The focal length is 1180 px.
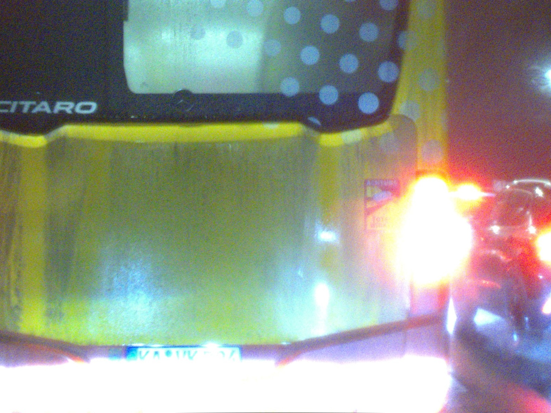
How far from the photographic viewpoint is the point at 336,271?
5411 millimetres

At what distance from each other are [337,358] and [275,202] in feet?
2.50

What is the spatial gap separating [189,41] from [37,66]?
700 millimetres

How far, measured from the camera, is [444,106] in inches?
213

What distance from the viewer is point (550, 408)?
8138 mm

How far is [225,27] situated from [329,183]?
85 cm

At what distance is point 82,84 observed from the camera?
17.4 ft

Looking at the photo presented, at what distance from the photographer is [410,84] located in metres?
5.39

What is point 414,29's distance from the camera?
5.41 metres

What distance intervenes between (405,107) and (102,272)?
5.17ft

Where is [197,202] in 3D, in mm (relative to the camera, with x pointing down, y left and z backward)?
(-19, 354, -5366)

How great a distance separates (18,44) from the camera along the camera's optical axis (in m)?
5.35

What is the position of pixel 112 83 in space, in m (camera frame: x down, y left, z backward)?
(-0.56, 0.74, -5.36)

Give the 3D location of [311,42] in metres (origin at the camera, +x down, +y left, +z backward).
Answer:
(-0.74, -0.16, -5.36)

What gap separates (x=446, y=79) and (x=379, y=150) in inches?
17.5

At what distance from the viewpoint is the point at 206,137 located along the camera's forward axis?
5.38 m

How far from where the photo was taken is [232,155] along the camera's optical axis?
212 inches

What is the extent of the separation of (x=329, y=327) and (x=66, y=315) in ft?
3.92
